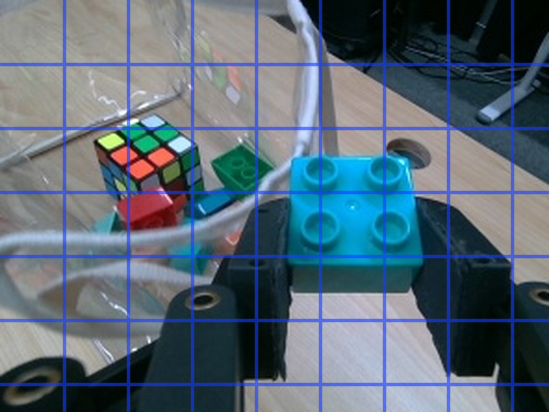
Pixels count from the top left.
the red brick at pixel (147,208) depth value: 26.8 centimetres
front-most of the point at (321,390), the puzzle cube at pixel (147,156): the point at (321,390)
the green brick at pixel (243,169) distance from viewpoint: 32.4 centimetres
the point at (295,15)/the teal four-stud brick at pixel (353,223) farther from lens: the point at (295,15)
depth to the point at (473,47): 191.1 centimetres
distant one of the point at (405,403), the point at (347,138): the point at (347,138)
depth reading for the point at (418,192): 38.3 centimetres
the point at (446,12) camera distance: 192.1 centimetres
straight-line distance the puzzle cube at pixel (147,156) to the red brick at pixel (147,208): 5.6 centimetres
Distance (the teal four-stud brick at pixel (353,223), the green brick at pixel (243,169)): 24.0 centimetres
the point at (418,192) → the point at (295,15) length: 26.0 centimetres
